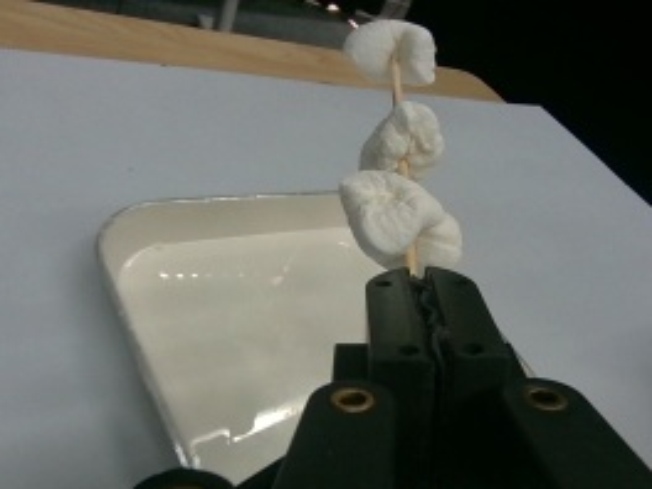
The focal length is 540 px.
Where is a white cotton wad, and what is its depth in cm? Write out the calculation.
Location: (381, 43)
Edges: (344, 47), (432, 55)
Apparent span = √((432 − 344)² + (55 − 47)²) = 88 px
Physical span ≈ 2.5 cm
Distance = focal length × physical span / apparent span = 540 × 2.5 / 88 = 15.3 cm
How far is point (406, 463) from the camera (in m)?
0.080
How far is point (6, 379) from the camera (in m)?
0.161
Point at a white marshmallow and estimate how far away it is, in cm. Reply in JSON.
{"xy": [393, 208], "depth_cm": 10.2}
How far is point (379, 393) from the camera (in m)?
0.074
